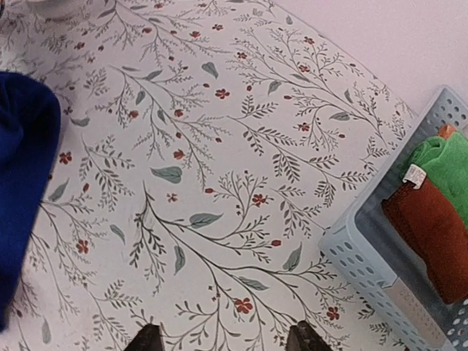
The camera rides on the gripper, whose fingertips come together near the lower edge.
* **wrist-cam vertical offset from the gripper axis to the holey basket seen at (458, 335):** Down: 14.7 centimeters
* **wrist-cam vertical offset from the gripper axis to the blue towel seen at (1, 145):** Up: 1.8 centimeters
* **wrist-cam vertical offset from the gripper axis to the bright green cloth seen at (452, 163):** Up: 0.4 centimeters
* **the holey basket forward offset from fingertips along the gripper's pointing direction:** 6.3 centimeters
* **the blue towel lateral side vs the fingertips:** Left
